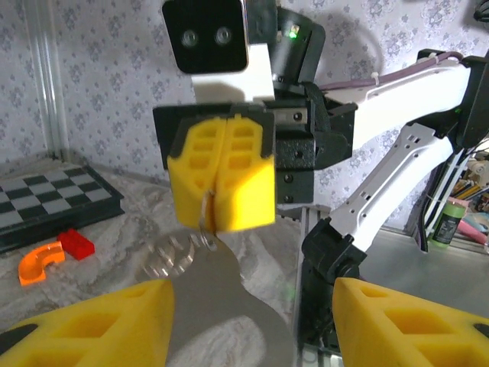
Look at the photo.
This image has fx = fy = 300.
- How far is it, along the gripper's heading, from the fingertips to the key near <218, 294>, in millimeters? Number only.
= 300
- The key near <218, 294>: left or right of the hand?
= left
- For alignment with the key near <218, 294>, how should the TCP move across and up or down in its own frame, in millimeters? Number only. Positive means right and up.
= [-55, -309]
